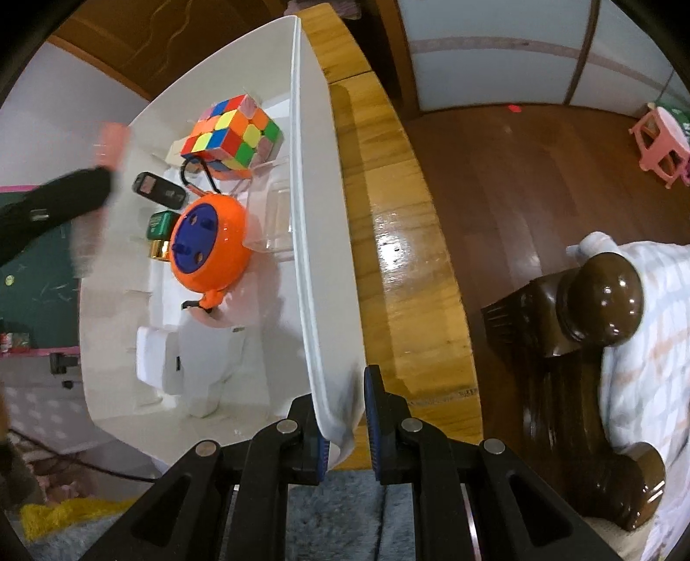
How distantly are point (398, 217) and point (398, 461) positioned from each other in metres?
0.14

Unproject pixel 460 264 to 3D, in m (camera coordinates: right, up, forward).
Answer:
(0.359, 0.056, 0.784)

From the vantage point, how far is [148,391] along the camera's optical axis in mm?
210

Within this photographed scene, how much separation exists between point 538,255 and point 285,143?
84.0cm

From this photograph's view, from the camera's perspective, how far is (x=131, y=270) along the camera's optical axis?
224 mm

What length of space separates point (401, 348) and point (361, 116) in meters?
0.18

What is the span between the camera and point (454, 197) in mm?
826

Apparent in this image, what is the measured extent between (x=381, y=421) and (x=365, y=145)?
185 mm

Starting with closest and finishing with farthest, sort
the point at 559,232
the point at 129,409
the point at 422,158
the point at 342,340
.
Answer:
the point at 342,340 < the point at 129,409 < the point at 559,232 < the point at 422,158

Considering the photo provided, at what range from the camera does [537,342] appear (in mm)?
320

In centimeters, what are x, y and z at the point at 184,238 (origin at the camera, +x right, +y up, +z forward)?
(-12.5, 3.5, 18.2)

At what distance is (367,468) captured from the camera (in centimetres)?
14.4

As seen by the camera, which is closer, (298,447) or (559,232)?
(298,447)

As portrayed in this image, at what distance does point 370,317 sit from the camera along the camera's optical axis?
0.16 metres

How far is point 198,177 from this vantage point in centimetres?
24.4

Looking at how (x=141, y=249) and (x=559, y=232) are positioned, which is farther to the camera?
(x=559, y=232)

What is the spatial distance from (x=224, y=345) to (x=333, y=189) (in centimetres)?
12.4

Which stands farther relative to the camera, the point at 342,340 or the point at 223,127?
the point at 223,127

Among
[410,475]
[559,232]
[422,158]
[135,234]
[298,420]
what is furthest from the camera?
[422,158]

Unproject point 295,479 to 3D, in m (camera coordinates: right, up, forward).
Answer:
(-0.015, -0.058, 0.062)

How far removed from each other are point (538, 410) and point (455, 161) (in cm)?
82.6

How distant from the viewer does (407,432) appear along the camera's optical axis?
0.07 m

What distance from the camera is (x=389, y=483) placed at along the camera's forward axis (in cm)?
6.1
